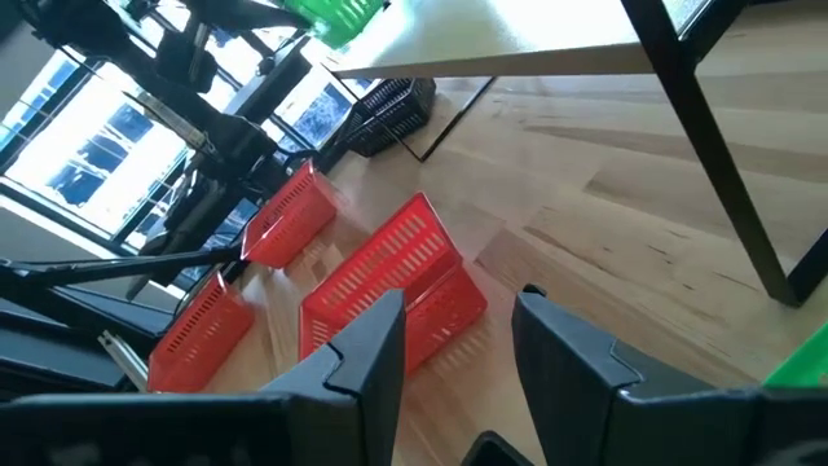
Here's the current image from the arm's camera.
Input: Which side of the frame must the red basket located at (x=409, y=259) be shifted toward so it is in line with the gripper?
Output: Right.
Input: Along the image's horizontal axis, which side of the green basket located at (x=331, y=20) do the jaws fall on?
Output: Right.
Input: To bring the red basket located at (x=409, y=259) over to the green basket located at (x=331, y=20), does the robot need to move it down or up in the image?
Output: Up.
